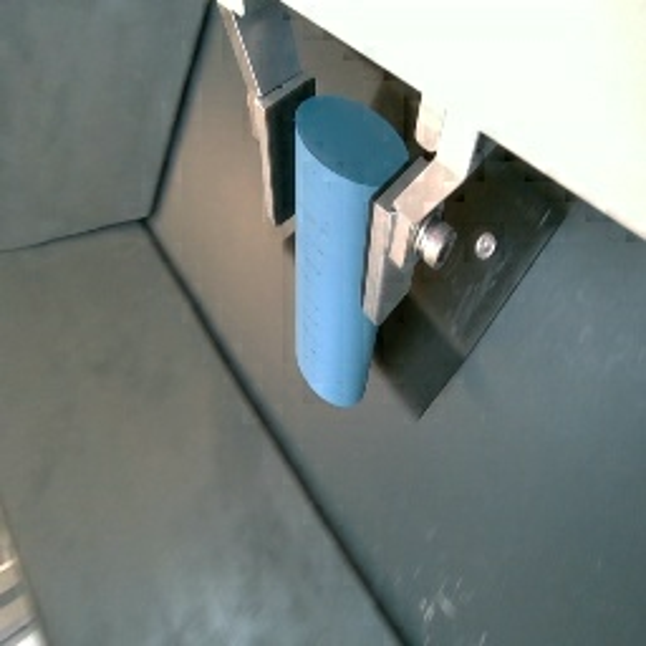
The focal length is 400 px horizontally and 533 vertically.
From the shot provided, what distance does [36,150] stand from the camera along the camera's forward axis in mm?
365

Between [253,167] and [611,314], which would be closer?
[611,314]

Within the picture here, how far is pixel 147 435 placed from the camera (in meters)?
0.33

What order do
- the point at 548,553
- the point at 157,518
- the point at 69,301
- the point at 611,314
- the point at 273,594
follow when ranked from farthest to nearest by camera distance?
the point at 69,301 > the point at 157,518 > the point at 273,594 > the point at 548,553 > the point at 611,314

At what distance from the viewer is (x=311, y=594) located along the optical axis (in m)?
0.29

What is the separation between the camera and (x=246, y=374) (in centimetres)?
34.8

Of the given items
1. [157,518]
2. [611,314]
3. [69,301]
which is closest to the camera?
[611,314]

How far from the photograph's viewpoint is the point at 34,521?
0.32 meters

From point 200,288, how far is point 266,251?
0.09 m

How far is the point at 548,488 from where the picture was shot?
0.22 m

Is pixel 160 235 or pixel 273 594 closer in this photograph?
pixel 273 594

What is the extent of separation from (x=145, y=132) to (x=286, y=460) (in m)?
0.26

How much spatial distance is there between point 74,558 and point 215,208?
0.793 ft

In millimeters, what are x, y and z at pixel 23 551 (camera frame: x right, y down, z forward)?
(-233, 137, 312)

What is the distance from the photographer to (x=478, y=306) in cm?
22.2

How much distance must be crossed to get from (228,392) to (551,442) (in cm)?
24.2

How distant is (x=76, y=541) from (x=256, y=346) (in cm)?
18.3

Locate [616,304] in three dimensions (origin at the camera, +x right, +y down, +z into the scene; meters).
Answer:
(0.147, -0.007, 0.190)

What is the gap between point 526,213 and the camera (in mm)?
202

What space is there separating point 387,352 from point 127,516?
235 mm

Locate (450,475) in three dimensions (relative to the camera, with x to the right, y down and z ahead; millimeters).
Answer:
(86, 73, 249)

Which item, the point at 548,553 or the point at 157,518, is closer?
the point at 548,553

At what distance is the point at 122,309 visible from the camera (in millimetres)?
377
